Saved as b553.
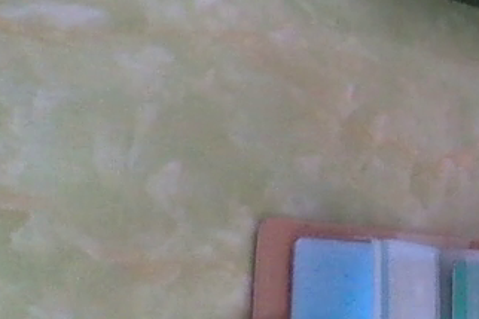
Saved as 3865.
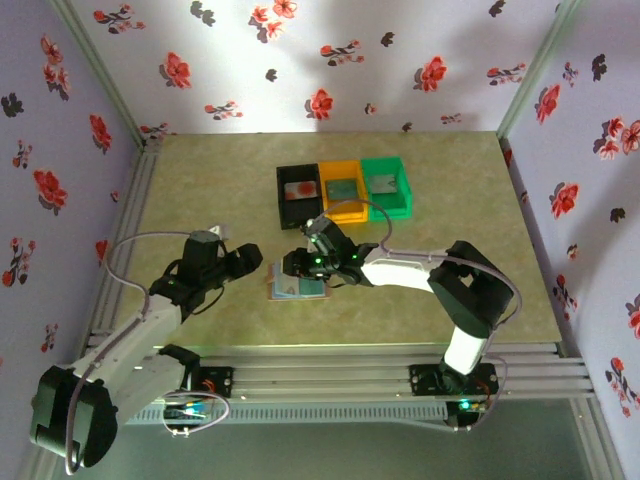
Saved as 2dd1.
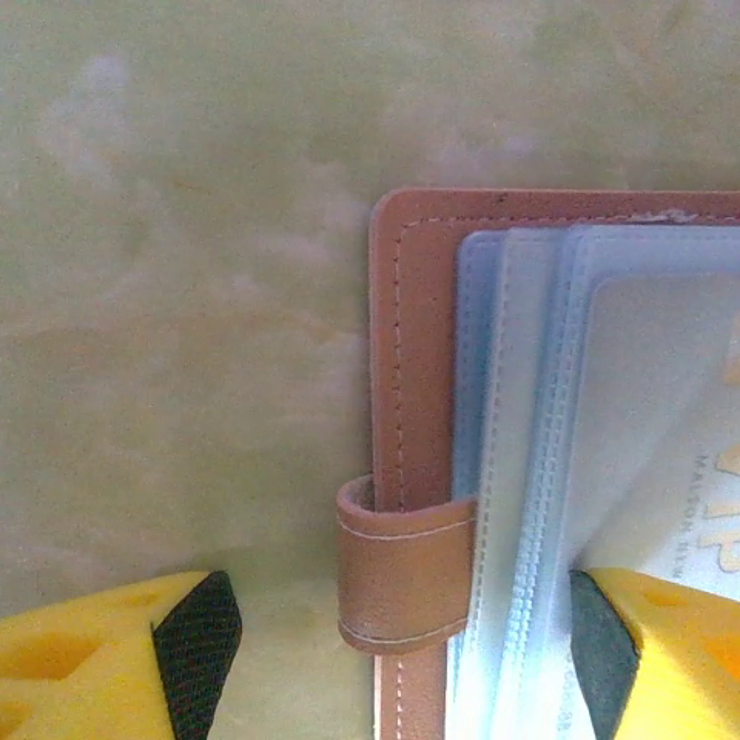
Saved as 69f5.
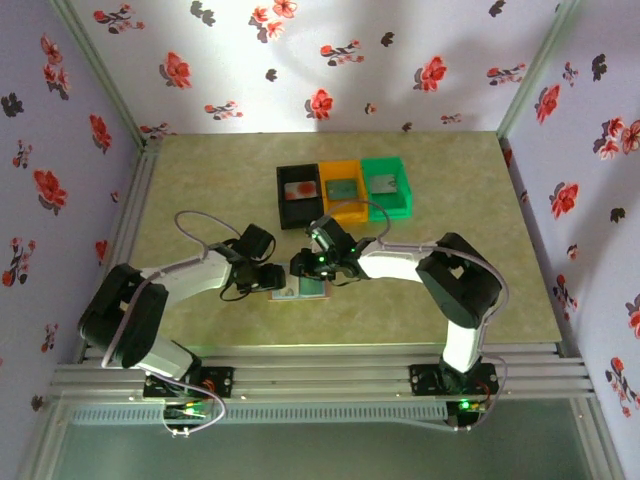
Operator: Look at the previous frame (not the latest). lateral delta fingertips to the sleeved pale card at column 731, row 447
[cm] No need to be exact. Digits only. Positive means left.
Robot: -5
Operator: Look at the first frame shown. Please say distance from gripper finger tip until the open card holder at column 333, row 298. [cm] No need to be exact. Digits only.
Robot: 11
